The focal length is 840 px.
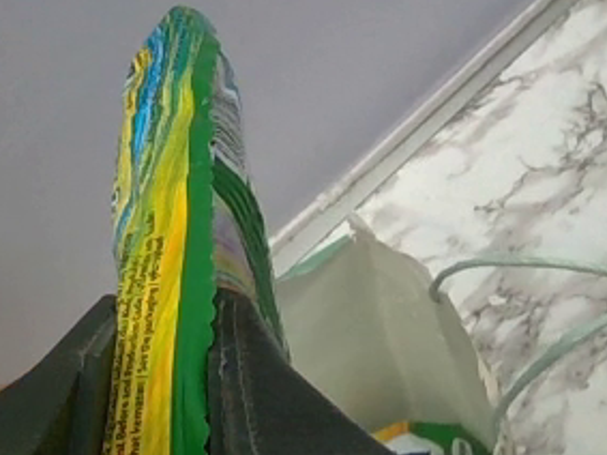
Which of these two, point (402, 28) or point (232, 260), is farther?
point (402, 28)

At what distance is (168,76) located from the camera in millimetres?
172

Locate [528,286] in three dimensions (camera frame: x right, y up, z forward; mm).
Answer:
(157, -41, 615)

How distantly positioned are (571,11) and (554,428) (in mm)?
382

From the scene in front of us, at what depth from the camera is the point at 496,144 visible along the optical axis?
0.70m

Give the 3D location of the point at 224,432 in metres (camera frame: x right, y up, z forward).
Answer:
(-0.008, -0.021, 0.088)

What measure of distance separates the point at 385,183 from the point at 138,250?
58.1cm

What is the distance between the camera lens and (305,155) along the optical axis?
69.7 centimetres

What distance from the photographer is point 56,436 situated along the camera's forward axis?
0.280 feet

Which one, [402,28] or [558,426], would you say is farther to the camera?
[402,28]

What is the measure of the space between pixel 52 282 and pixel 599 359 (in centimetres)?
37.5

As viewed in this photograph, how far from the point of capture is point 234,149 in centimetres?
16.9

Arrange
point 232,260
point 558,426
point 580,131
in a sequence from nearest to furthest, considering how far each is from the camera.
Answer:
point 232,260
point 558,426
point 580,131

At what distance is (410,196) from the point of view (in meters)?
0.69

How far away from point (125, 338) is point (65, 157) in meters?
0.45

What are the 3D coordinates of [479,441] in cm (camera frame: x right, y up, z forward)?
(8.6, -10.5, 43.0)

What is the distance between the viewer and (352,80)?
0.69 metres

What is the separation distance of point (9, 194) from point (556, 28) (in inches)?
19.12

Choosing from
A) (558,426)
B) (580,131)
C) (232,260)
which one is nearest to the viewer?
(232,260)

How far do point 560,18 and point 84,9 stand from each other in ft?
1.44

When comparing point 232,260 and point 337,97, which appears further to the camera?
point 337,97

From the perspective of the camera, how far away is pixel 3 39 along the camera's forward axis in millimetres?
479

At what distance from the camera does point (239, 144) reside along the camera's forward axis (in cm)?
17.2
